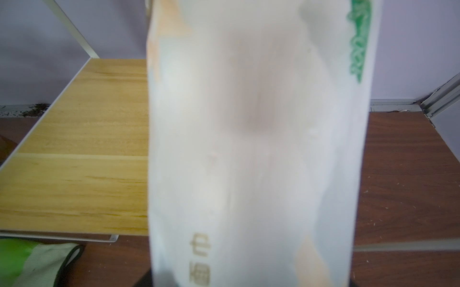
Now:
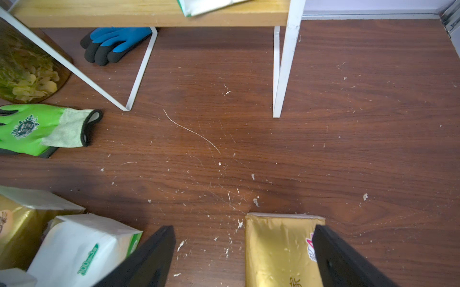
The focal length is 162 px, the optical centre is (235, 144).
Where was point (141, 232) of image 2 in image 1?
out of view
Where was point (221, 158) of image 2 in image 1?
out of view
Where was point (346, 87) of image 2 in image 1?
[359, 192]
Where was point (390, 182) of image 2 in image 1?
out of view
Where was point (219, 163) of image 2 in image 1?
out of view
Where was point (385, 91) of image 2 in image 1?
[398, 195]
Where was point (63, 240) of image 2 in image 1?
out of view
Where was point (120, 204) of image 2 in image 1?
out of view
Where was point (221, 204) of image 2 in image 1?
out of view
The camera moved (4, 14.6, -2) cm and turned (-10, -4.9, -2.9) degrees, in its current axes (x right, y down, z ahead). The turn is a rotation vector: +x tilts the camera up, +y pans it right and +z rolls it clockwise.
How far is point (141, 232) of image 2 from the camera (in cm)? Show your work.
Match in image 1: out of view, so can't triangulate
Depth ≈ 23.6 cm
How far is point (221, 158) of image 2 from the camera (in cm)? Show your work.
Match in image 1: out of view, so can't triangulate
Depth ≈ 27.6 cm
